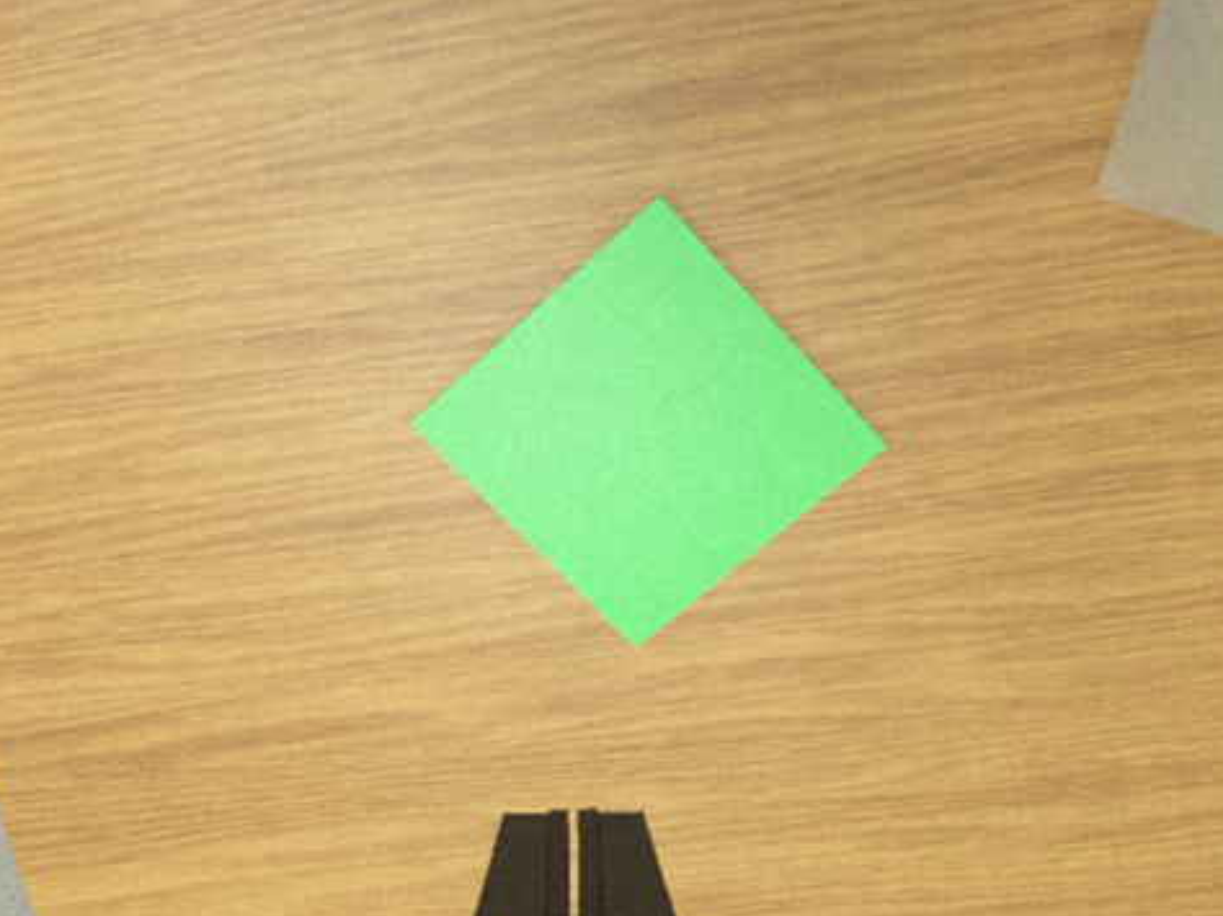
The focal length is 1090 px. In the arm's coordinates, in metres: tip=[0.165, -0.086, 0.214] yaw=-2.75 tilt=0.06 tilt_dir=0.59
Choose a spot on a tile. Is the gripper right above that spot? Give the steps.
Tile: at (648, 424)
Where the gripper would land: (606, 378)
Gap right in the image ~ 0.010 m
Gap up in the image ~ -0.012 m
Image right, in the arm's axes = (cos(yaw), sin(yaw)) = (cos(-2.75), sin(-2.75)) = (-0.924, -0.382)
Image up, in the arm's axes = (-sin(yaw), cos(yaw)) = (0.382, -0.924)
Move = gap right * image right + gap up * image up = 0.010 * (-0.924, -0.382) + (-0.012) * (0.382, -0.924) = (-0.014, 0.007) m
Goal = tip + move = (0.165, -0.086) + (-0.014, 0.007) = (0.151, -0.079) m
Length of the move = sqrt((-0.014)**2 + 0.007**2) = 0.016 m
Lined up (within 0.02 m)? 0.016 < 0.02, so yes
